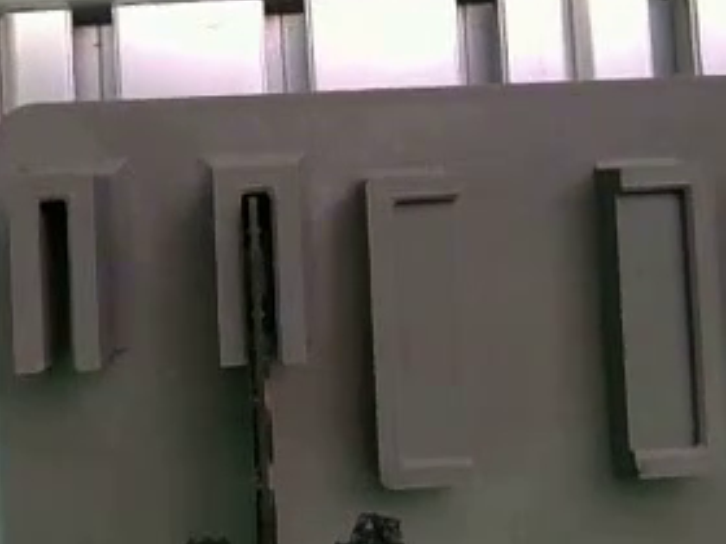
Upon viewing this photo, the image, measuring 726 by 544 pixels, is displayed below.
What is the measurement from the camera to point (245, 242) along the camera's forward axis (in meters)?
0.180

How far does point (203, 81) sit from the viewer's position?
0.669ft

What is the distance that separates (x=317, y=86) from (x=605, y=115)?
0.187 ft

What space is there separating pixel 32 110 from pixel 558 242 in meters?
0.107

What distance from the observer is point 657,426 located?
20.5 centimetres

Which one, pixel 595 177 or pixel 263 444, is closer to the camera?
pixel 263 444

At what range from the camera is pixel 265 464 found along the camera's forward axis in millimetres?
185

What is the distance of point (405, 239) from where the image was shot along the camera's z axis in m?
0.196

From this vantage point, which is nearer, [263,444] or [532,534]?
[263,444]

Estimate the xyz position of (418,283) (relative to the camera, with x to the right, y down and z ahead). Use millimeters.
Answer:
(10, 2, 197)

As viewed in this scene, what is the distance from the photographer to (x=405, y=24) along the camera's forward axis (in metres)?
0.209

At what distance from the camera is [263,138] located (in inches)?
7.92

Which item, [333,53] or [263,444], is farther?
[333,53]

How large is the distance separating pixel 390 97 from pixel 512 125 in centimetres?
2.5

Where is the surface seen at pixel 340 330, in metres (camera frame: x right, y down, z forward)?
(-0.005, 0.011, 0.205)

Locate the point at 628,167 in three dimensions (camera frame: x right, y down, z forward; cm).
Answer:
(4.9, -2.0, 20.1)

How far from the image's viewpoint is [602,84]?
21.0 centimetres

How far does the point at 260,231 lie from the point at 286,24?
5.3 centimetres

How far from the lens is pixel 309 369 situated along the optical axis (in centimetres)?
20.6

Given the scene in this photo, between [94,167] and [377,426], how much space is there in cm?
7.3

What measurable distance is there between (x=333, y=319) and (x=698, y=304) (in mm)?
68
